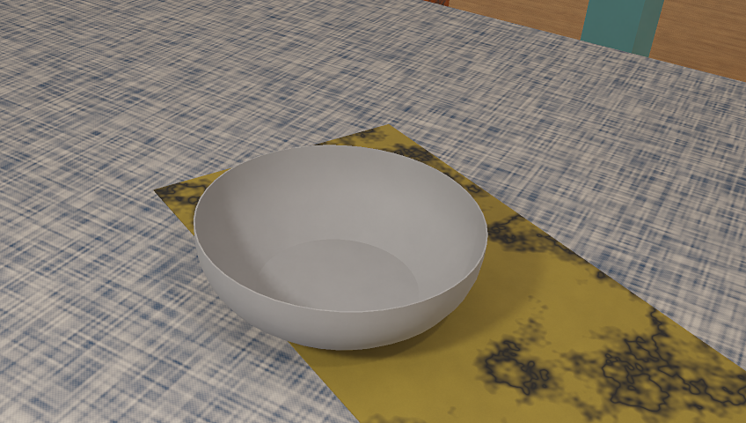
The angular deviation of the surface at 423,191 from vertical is 15 deg.
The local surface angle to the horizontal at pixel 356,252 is 0 deg.
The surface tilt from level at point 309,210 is 40 deg.
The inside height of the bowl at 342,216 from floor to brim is 6.5cm.
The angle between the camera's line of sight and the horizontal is 33 deg.
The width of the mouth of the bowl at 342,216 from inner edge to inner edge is 21.0cm.
